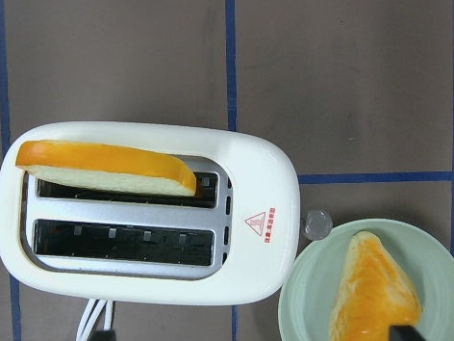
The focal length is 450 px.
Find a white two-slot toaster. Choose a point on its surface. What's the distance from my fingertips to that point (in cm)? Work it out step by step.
Where the fingertips would meet: pixel (249, 336), depth ≈ 16.0 cm
White two-slot toaster: pixel (219, 247), depth ≈ 32.4 cm
Forward = object depth − fingertip depth = 32.4 − 16.0 = 16.4 cm
Right of the fingertips ≈ -0.9 cm
Down from the fingertips ≈ -0.6 cm
Straight-line distance = √(forward² + right² + down²) = √(16.4² + (-0.9)² + (-0.6)²) = 16.4 cm
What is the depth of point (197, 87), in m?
0.476
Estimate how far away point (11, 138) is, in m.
0.484
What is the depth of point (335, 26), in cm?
46.9
